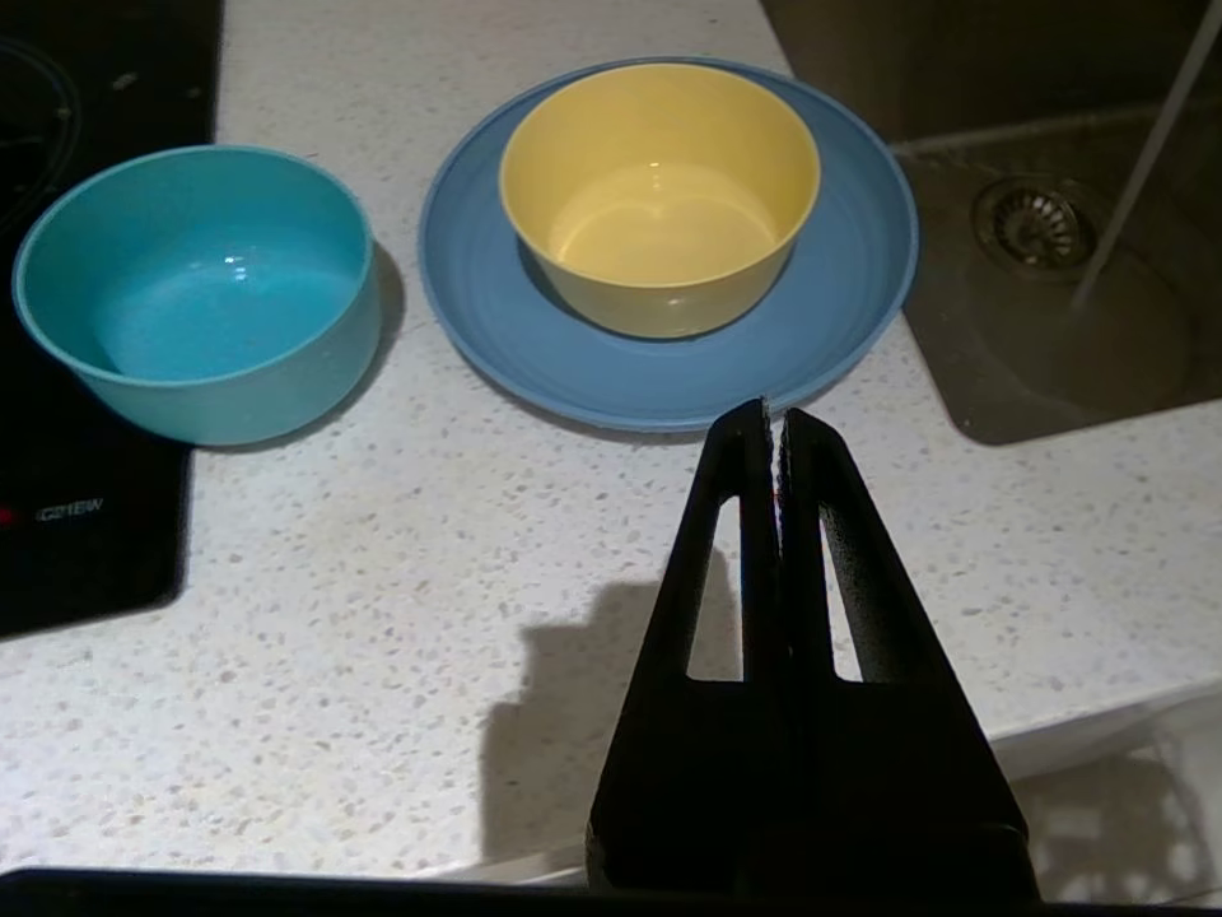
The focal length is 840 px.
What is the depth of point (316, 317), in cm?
34.5
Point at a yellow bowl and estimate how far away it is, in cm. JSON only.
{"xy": [658, 191], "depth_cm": 38.3}
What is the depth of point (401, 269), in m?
0.37
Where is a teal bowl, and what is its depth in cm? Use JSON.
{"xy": [201, 287], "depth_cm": 34.7}
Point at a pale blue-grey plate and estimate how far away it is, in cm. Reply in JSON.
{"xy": [849, 293], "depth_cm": 34.9}
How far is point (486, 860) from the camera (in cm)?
25.4
